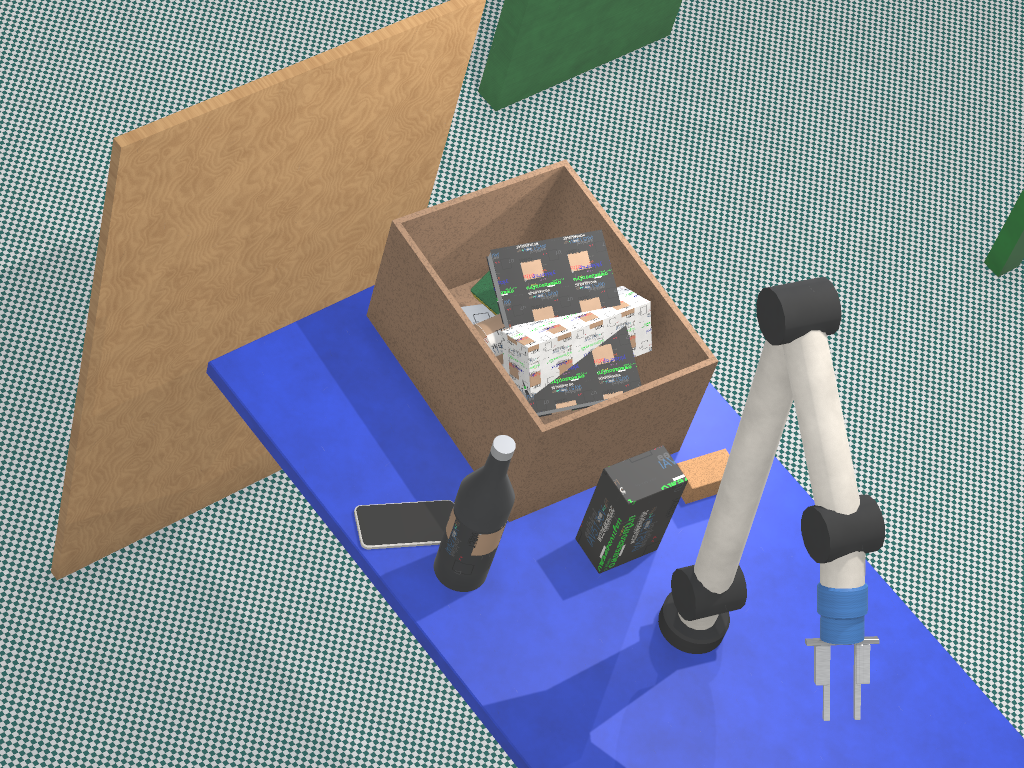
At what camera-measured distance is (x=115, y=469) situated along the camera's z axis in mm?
4703

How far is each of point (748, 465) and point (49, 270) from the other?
6.571 feet

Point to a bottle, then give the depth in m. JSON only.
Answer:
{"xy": [477, 521], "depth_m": 3.783}

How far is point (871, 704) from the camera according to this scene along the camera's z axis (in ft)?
12.950

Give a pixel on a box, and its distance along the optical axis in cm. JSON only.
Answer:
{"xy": [703, 475], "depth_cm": 407.5}

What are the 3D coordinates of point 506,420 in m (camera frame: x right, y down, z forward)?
(-0.008, 0.050, 3.909)

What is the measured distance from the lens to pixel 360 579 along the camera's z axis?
500.3 cm

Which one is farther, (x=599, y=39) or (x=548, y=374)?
(x=599, y=39)

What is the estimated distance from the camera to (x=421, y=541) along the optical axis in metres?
3.944

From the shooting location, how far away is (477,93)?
5760 millimetres

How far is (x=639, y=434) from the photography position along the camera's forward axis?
4017 millimetres

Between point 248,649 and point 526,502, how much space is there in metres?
1.045

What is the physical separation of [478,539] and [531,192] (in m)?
0.591

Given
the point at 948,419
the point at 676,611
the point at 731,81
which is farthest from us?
the point at 731,81

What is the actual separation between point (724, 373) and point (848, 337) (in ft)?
0.946

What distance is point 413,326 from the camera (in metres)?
4.055

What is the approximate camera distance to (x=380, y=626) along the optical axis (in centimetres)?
495.3

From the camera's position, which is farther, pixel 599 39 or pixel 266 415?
pixel 599 39

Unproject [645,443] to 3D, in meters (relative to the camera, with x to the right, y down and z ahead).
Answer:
(0.191, 0.085, 4.054)
